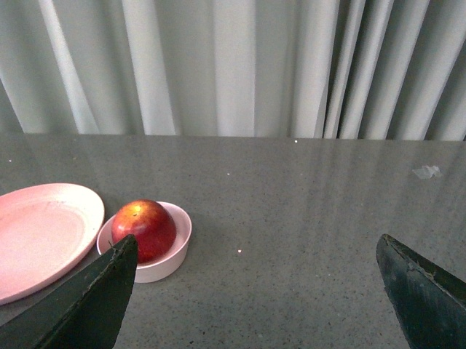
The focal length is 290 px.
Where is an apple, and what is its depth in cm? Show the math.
Location: (143, 218)
Opposite edges: (119, 209), (168, 249)
Apparent span = sqrt((168 - 119)^2 + (249 - 209)^2) = 63 px
True span: about 7.9 cm
Distance = focal length * true span / apparent span = 290 * 7.9 / 63 = 36.4 cm
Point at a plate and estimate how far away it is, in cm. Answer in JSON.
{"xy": [51, 222], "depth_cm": 45.8}
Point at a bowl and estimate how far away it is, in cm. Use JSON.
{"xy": [151, 272], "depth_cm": 34.4}
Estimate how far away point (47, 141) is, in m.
0.721
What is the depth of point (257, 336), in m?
0.310
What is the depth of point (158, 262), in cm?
37.5
